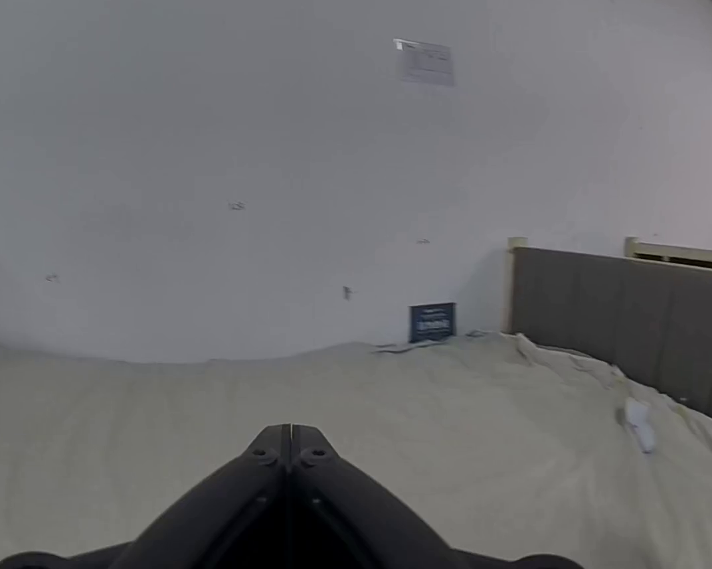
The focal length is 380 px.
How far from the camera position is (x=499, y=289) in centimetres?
138.7

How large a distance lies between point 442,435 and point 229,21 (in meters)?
1.317

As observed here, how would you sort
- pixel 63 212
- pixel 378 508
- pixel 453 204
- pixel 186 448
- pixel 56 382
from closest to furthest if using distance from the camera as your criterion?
1. pixel 378 508
2. pixel 186 448
3. pixel 56 382
4. pixel 63 212
5. pixel 453 204

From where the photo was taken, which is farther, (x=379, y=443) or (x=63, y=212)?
(x=63, y=212)

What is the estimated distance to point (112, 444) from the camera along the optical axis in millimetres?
555

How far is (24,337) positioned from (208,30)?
4.074ft

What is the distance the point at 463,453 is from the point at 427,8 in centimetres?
142.4

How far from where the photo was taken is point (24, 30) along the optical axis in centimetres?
76.3

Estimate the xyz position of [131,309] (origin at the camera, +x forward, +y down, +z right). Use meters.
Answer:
(1.046, 0.088, -0.707)

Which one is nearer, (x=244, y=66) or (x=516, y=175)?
(x=244, y=66)

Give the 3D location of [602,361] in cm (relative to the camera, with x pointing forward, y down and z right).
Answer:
(85.9, 20.5, 65.3)

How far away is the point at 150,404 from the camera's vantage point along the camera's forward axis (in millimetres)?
741

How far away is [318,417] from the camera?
0.751m

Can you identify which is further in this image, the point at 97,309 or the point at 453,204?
the point at 453,204

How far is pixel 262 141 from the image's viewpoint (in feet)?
3.557

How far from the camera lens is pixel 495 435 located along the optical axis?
659 millimetres

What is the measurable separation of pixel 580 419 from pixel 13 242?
166.8 centimetres

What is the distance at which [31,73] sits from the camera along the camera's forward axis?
81.2cm

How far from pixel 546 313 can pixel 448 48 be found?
98.1 centimetres

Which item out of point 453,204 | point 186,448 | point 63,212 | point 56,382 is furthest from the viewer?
point 453,204

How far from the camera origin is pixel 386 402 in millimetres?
819

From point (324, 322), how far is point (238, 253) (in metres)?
0.356

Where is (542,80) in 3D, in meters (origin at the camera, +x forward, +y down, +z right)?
(1.326, -0.827, 0.818)
